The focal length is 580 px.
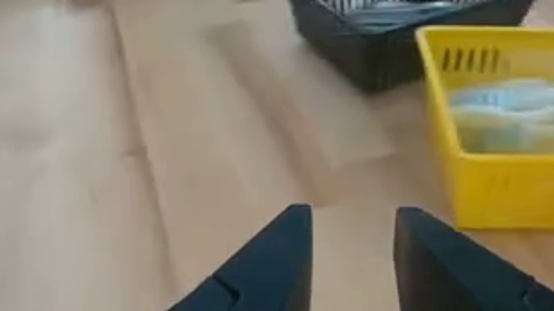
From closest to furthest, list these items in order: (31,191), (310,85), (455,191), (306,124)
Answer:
(455,191)
(31,191)
(306,124)
(310,85)

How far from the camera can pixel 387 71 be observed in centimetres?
35.7

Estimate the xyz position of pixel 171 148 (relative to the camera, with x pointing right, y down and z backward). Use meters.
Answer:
(-0.058, -0.004, -0.331)

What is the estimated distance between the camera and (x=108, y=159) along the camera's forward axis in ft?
1.067

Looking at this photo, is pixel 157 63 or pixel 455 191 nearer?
pixel 455 191

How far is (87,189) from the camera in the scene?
30.7 cm

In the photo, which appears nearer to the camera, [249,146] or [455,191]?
[455,191]

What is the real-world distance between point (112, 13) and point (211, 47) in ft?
0.317

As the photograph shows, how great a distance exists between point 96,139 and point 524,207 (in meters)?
0.232

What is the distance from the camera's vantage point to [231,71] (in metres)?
0.390

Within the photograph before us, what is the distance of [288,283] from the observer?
7.3 cm

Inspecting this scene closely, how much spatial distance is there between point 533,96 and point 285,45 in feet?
0.606

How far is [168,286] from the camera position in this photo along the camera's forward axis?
0.855 feet

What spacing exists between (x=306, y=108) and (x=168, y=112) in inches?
3.30

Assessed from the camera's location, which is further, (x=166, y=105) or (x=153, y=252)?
(x=166, y=105)

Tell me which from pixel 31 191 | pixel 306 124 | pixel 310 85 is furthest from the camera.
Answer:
pixel 310 85

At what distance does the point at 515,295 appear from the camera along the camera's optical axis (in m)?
0.070

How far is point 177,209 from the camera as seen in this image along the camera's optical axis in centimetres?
29.6

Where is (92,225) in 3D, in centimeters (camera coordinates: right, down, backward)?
(-8.9, 3.4, -28.9)

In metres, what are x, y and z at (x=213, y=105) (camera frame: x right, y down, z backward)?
(-0.039, -0.031, -0.362)

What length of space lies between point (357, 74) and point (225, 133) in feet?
0.298

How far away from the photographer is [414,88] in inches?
14.64
